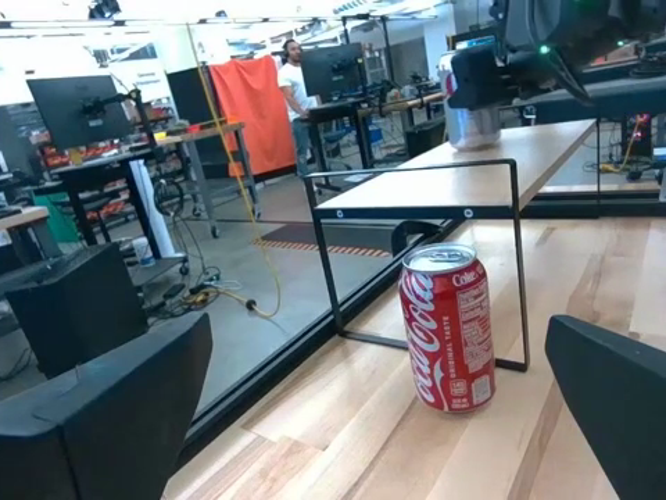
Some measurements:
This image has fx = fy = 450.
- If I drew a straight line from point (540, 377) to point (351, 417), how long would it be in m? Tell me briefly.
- Looks like 0.16 meters.
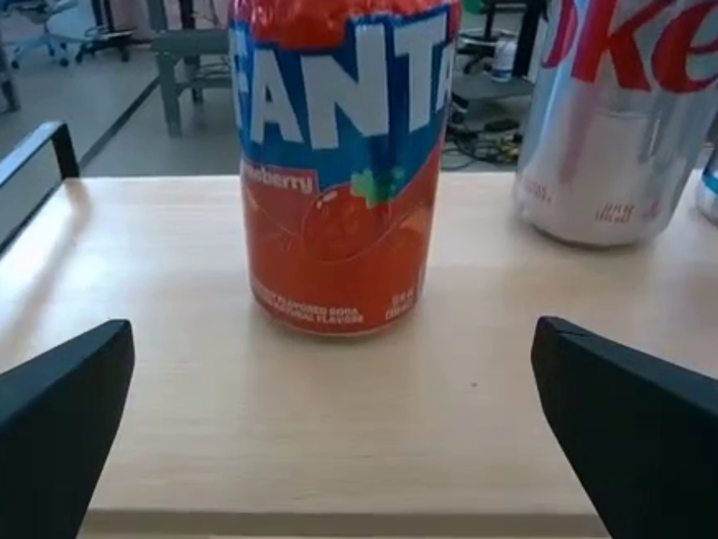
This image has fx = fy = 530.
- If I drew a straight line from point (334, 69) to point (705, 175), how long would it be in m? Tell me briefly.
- Looks like 0.21 meters.
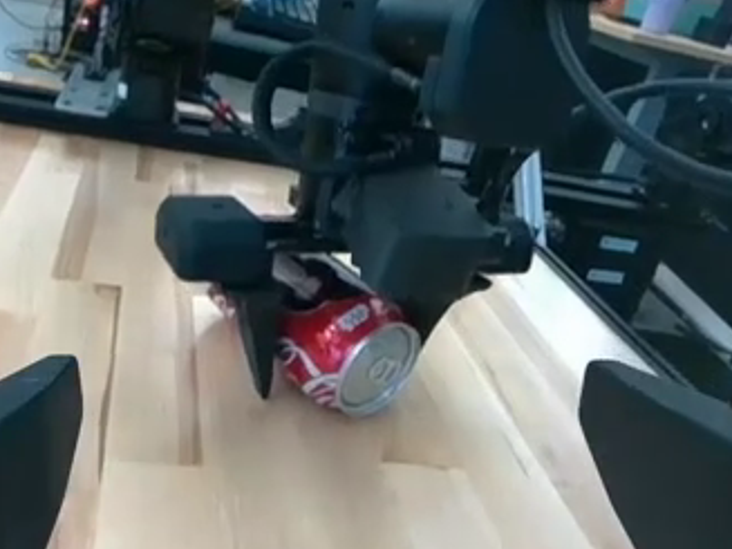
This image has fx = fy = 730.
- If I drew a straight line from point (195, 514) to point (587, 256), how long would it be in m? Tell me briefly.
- Looks like 0.66 meters.
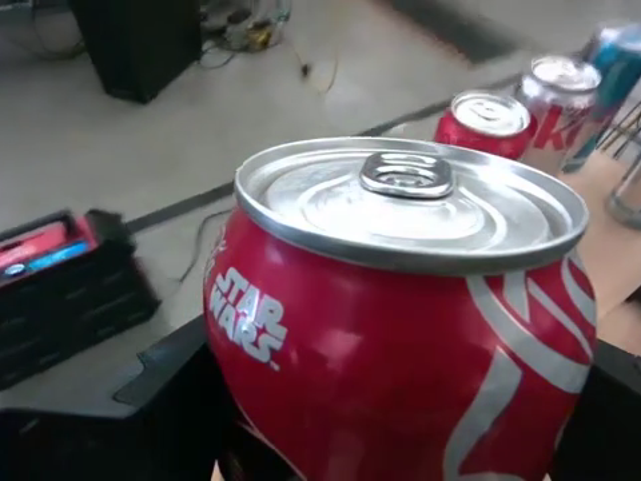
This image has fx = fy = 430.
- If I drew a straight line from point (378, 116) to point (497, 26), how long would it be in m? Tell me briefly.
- Looks like 1.46 meters.
